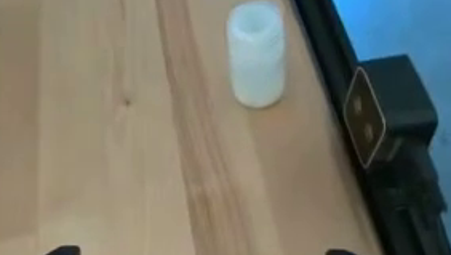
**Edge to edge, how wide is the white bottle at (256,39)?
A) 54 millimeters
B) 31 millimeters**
B)

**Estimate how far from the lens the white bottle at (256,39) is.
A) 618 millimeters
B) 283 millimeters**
B)

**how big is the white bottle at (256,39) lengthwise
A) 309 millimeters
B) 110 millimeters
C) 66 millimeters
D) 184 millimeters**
C)

